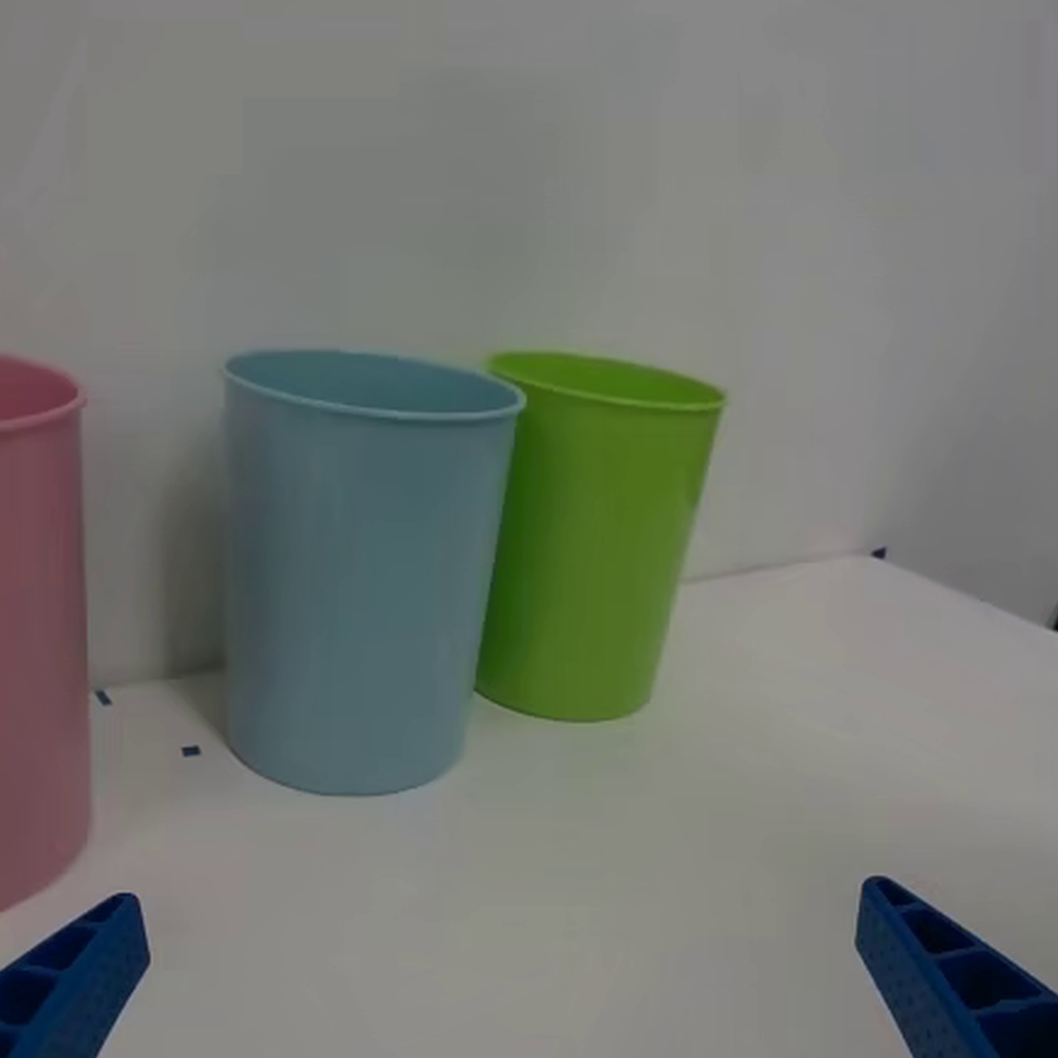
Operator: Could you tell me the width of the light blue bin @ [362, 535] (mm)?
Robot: 144 mm.
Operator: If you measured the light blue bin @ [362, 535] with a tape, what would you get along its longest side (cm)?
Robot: 26.5 cm.
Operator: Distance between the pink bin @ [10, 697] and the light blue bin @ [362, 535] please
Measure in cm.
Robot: 17.6 cm.
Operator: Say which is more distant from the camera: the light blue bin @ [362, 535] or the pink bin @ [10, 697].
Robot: The light blue bin.
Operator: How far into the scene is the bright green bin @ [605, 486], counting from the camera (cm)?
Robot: 58.9 cm.
